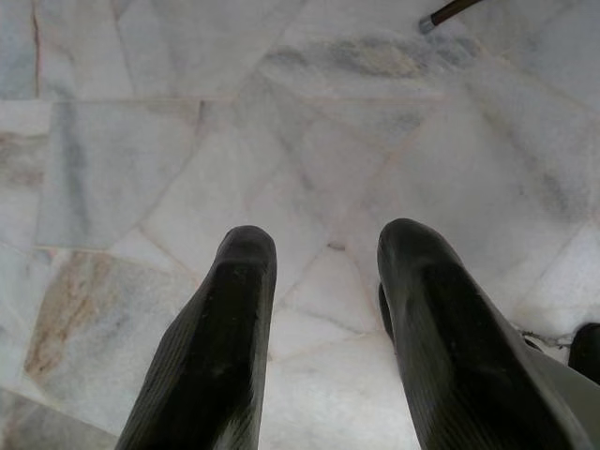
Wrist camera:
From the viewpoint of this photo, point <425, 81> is 26.8 inches away.
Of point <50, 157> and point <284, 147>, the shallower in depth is point <284, 147>.
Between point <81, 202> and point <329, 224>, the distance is 20.8 inches.
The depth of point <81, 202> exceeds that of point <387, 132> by 4.6 inches.
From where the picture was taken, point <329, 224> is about 26.8 inches away.
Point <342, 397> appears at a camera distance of 25.4 inches.
